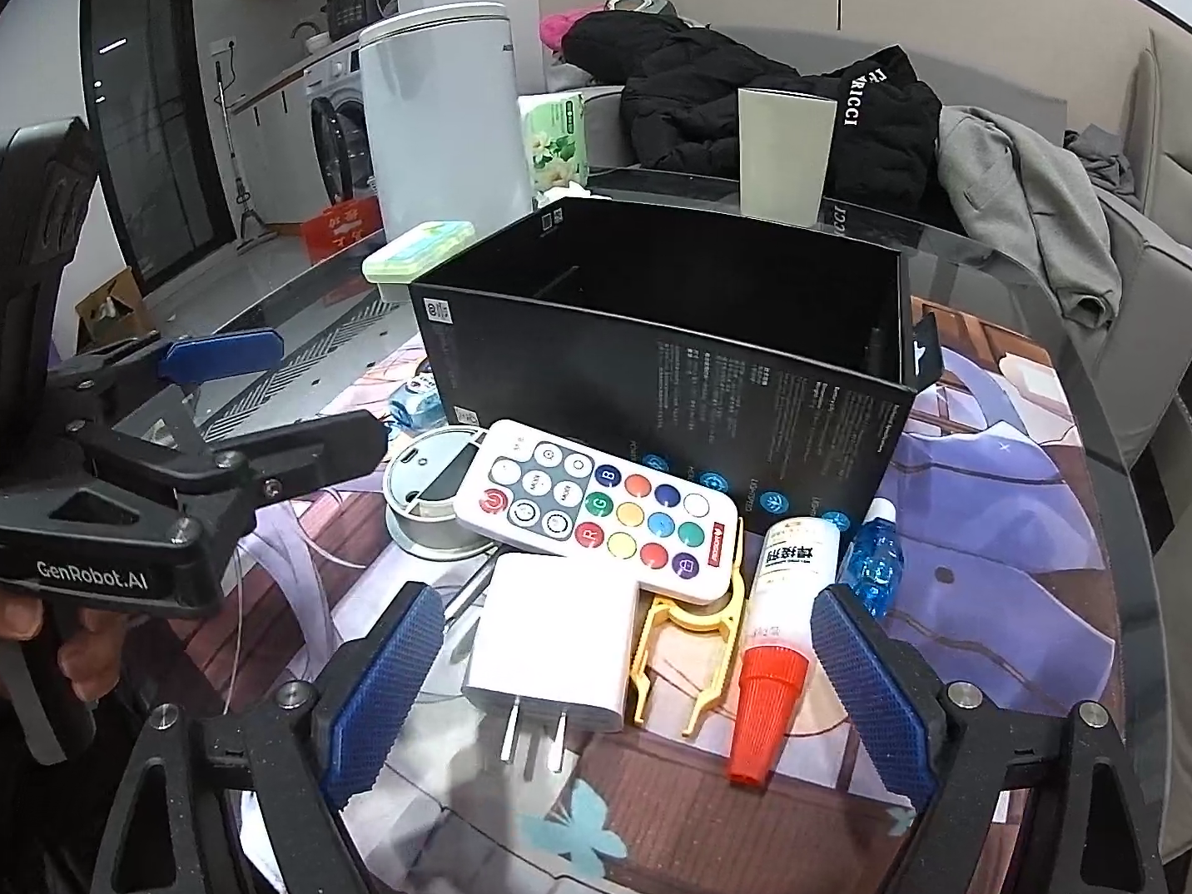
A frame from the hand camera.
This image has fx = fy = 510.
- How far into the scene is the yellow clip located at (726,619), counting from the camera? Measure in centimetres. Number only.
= 14.6
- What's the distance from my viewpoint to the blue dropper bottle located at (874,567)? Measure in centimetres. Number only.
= 13.0
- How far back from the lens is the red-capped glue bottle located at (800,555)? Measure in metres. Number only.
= 0.147
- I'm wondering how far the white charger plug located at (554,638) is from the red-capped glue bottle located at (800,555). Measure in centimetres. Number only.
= 7.6
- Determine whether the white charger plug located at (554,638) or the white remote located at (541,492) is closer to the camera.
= white charger plug
